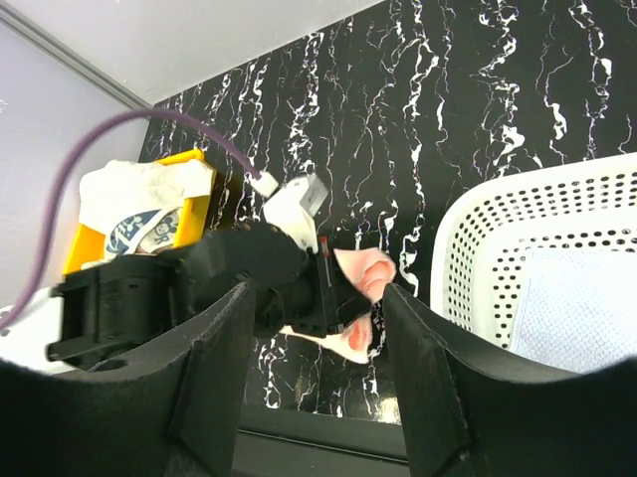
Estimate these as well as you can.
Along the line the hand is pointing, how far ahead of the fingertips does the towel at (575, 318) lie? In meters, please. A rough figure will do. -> 0.09m
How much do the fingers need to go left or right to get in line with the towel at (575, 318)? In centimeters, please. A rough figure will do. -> right 24cm
